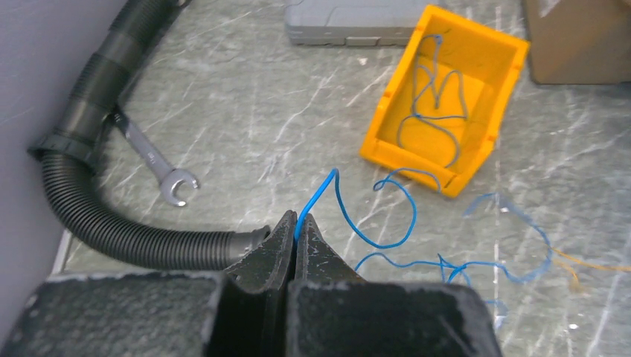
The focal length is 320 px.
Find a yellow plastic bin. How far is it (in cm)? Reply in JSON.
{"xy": [478, 51], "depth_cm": 37.4}
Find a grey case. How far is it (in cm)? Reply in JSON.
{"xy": [351, 22], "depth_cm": 39.1}
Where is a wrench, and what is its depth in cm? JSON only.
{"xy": [172, 176], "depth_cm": 39.5}
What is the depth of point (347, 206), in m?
0.39
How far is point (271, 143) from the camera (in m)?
0.41
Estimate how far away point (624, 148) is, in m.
0.40
